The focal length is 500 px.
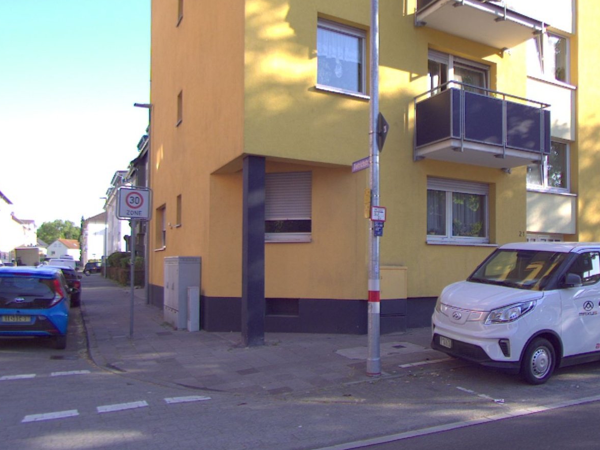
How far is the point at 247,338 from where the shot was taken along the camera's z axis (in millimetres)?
9122

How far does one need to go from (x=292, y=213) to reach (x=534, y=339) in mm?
5801

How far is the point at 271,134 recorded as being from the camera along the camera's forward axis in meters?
9.34

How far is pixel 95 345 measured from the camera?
32.0 feet

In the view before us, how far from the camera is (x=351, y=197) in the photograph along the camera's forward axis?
33.4ft

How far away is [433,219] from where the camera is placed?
37.6 feet

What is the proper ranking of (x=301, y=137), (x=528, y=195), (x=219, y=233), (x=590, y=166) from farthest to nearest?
(x=590, y=166) > (x=528, y=195) > (x=219, y=233) > (x=301, y=137)

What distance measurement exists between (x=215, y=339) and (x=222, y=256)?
190 centimetres

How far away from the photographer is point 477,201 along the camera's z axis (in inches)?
475

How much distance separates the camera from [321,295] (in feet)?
33.7

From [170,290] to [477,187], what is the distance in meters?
7.71

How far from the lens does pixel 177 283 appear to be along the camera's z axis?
38.5 feet

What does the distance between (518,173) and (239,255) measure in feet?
23.2

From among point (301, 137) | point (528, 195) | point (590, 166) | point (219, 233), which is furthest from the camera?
point (590, 166)

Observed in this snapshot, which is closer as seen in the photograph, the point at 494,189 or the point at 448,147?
the point at 448,147

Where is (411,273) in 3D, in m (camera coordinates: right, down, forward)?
(2.41, 1.00, 10.54)

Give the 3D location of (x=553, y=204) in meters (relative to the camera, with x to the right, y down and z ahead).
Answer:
(6.70, -0.53, 12.65)

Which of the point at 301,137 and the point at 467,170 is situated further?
the point at 467,170

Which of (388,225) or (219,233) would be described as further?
(219,233)

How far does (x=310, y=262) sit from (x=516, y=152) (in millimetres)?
4954

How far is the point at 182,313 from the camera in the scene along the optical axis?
1170cm

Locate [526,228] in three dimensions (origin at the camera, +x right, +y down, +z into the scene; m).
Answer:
(5.78, 0.06, 12.21)

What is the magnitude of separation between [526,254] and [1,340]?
392 inches
